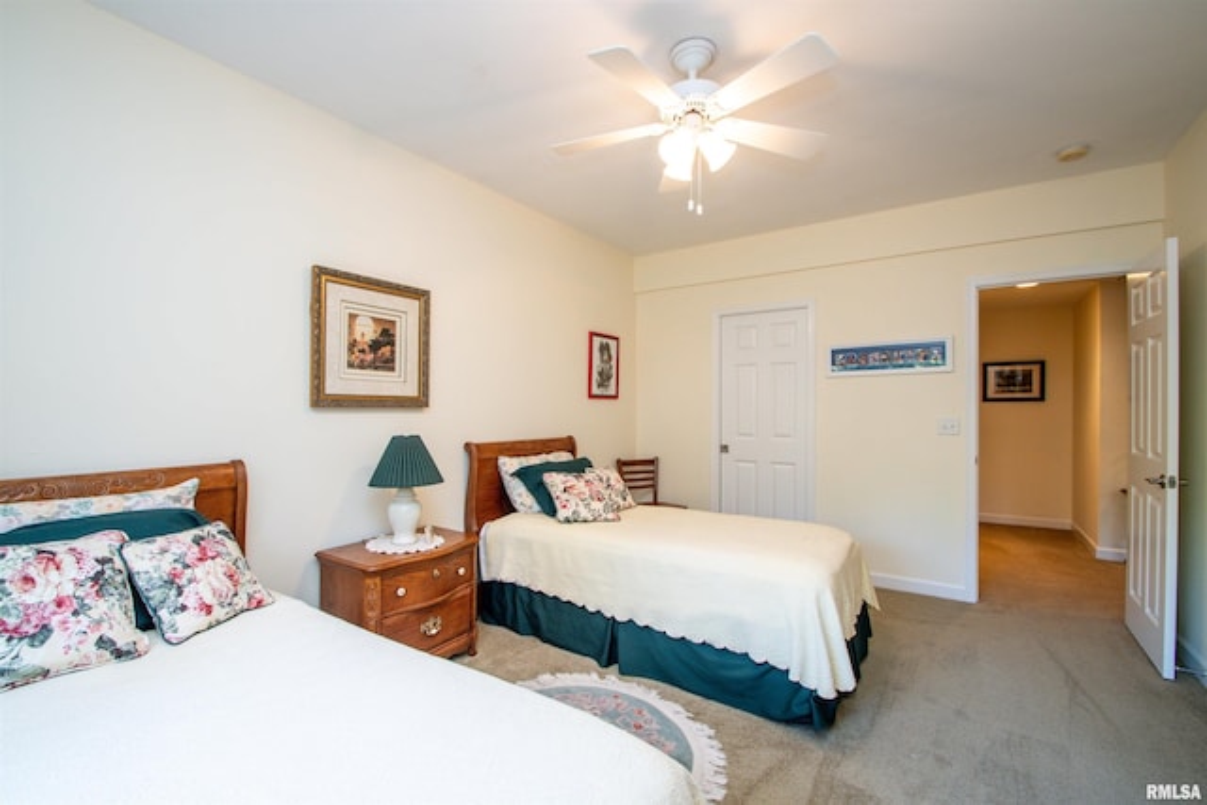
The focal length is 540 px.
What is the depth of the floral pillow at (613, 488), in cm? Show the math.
Opposite edges: (596, 466), (632, 507)
Physical span ≈ 34.3 cm
Apparent span = √((632 - 596)² + (507 - 466)²) = 55 px
Distance from the camera = focal length · physical span / apparent span = 540 · 34.3 / 55 = 336.8 cm
